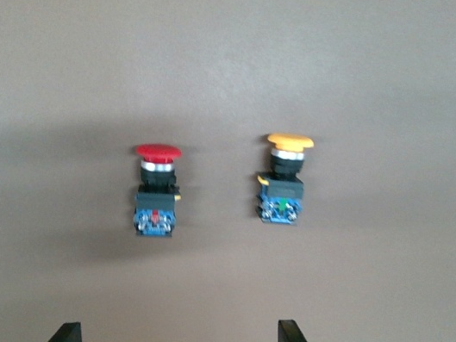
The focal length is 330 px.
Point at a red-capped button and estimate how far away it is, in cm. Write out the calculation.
Position in the image: (154, 152)
Endpoints: (138, 153), (181, 153)
Apparent size = 181 - 138 = 43 px
Actual size ~ 3.5 cm
Depth = focal length * actual size / apparent size = 330 * 3.5 / 43 = 26.9 cm
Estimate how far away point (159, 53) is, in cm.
27.8
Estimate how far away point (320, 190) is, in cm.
32.2
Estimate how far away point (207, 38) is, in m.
0.277
